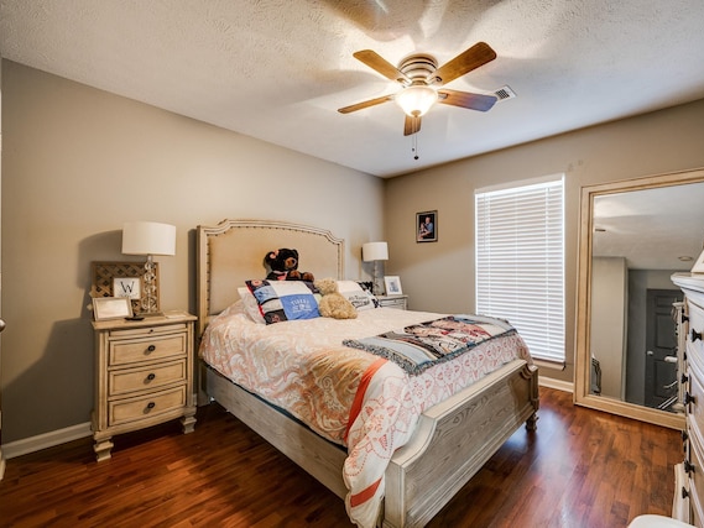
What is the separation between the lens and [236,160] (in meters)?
3.25

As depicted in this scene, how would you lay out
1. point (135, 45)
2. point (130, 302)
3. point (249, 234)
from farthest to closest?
point (249, 234) → point (130, 302) → point (135, 45)

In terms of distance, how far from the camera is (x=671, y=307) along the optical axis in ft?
7.89

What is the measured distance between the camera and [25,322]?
2228 mm

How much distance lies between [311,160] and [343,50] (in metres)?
1.96

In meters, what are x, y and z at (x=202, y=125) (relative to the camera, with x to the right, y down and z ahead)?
(-1.36, -1.27, 3.02)

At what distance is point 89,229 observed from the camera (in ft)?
8.07

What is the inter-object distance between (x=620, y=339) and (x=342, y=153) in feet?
10.8

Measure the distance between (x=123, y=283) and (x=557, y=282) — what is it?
3914 mm

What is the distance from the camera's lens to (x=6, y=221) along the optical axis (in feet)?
7.11

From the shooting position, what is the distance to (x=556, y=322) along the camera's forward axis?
10.6ft

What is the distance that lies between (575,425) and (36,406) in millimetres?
3898

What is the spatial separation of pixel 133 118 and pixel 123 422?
226cm

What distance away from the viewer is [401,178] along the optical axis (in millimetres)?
4659

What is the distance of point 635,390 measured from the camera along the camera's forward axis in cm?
255

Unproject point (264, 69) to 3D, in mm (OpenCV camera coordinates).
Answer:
(-587, -1310, 2208)

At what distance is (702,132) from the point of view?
243cm

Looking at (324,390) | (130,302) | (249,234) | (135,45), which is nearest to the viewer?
(324,390)

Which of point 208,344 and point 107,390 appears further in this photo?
point 208,344

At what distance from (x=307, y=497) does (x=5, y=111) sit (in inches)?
119

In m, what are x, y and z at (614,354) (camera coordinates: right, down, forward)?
(2.28, 0.78, 2.72)

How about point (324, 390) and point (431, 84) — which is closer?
point (324, 390)
